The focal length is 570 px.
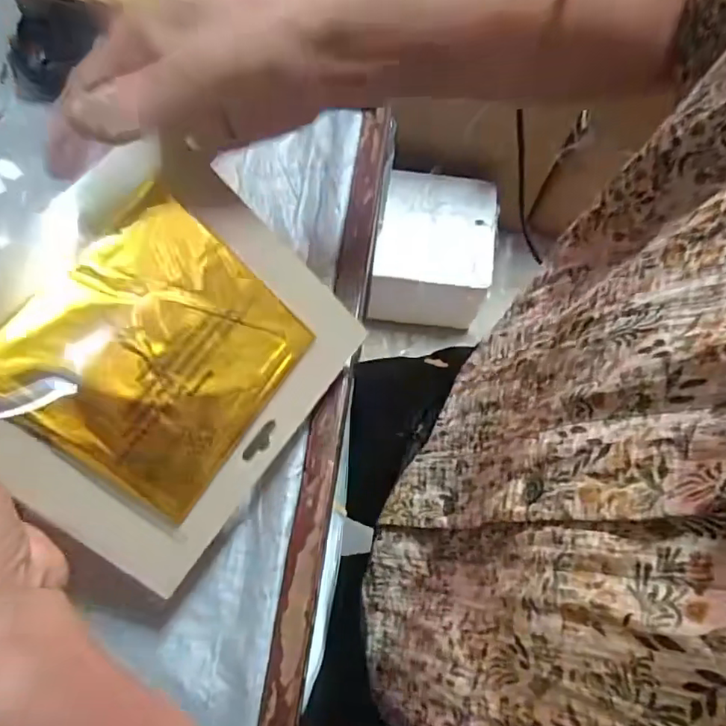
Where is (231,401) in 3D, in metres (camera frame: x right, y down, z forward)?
(-0.072, 0.024, 0.307)

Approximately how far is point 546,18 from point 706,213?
5.79 inches

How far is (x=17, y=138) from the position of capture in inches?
17.92

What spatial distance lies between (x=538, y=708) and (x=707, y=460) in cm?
11.4

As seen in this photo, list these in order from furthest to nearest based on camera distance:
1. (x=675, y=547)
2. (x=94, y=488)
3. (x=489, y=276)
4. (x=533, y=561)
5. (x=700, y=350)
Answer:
(x=489, y=276), (x=94, y=488), (x=533, y=561), (x=700, y=350), (x=675, y=547)

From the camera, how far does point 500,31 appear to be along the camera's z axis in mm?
324

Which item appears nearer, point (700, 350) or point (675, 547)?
point (675, 547)

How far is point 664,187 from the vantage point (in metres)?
0.322

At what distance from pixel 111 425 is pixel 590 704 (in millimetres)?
237

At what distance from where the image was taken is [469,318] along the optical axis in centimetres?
119.5

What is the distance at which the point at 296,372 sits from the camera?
333 mm

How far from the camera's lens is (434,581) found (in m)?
0.344

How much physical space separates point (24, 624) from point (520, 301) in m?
0.347

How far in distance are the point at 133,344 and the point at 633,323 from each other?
0.232 meters

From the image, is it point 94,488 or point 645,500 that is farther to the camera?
point 94,488

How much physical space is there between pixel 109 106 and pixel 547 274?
10.90 inches

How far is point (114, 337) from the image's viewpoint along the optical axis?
277 mm

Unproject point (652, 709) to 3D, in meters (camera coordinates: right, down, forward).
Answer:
(0.093, 0.113, 0.174)

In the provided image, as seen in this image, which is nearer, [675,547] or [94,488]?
[675,547]

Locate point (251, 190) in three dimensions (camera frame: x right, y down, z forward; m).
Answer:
(-0.088, -0.127, 0.458)

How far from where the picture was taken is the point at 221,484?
0.306 m

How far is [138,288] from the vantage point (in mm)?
288

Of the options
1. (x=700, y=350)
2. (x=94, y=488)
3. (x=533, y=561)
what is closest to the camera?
(x=700, y=350)
